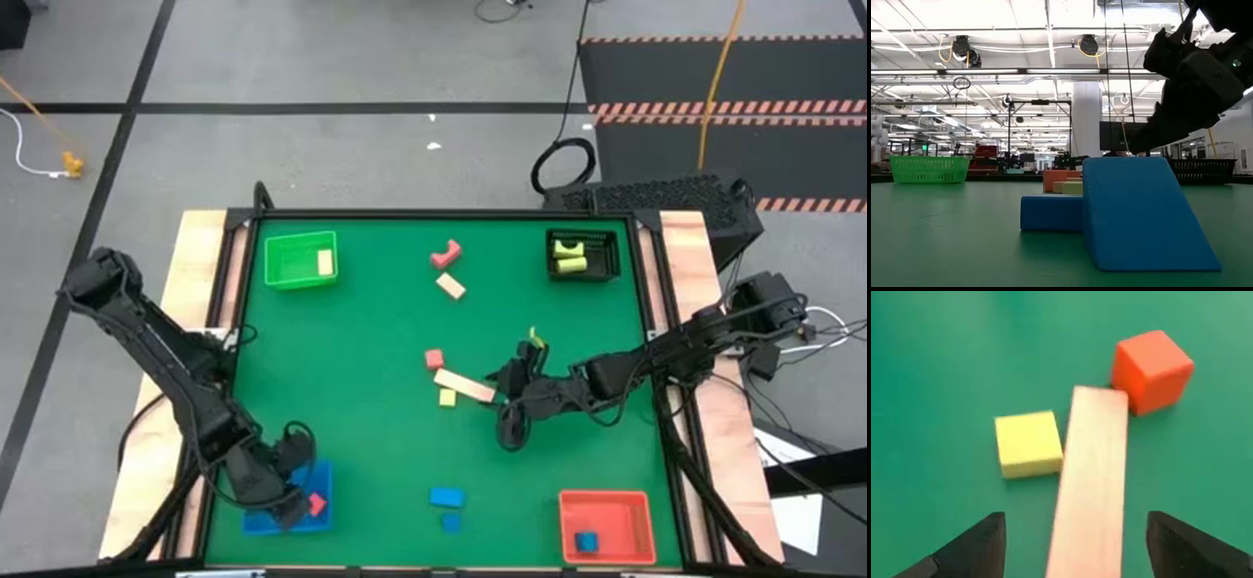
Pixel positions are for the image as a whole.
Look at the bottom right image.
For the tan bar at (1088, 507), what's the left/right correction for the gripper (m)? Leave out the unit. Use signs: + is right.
0.011
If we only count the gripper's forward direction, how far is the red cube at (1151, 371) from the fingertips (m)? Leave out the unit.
0.081
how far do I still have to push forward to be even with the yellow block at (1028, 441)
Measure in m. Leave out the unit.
0.066
